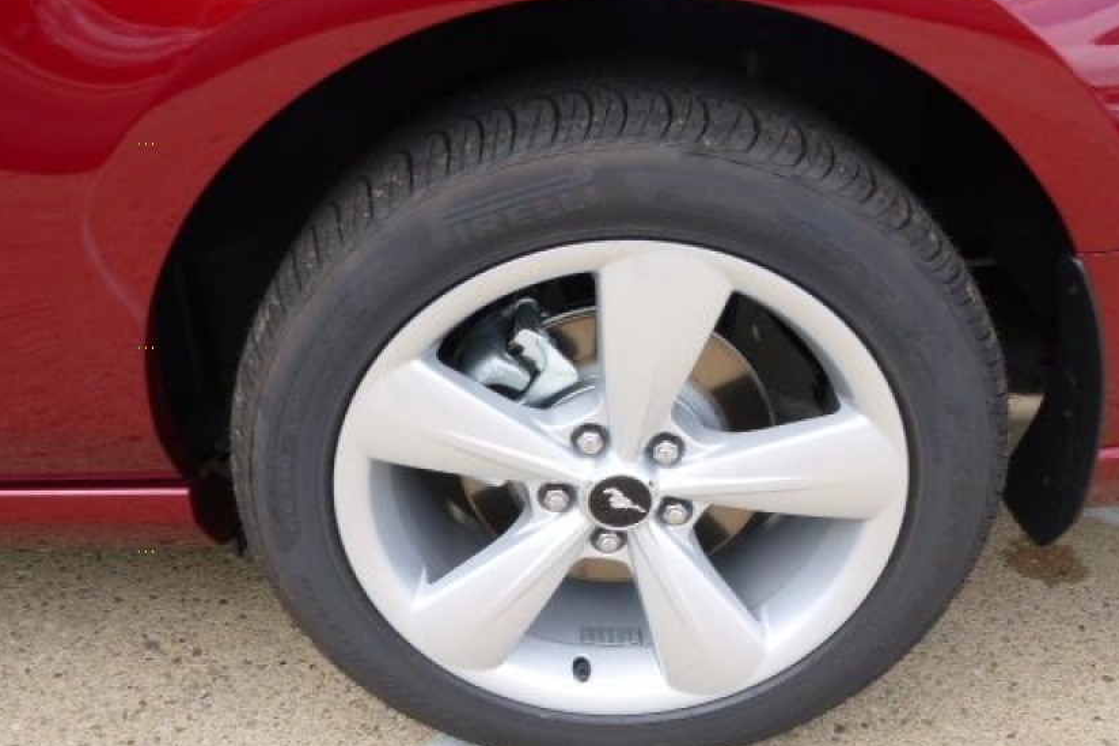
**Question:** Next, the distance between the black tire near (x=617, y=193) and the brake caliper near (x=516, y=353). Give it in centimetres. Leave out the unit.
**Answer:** 25

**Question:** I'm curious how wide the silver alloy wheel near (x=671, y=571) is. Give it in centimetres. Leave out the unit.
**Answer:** 53

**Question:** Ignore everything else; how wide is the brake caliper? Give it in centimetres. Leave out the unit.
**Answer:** 10

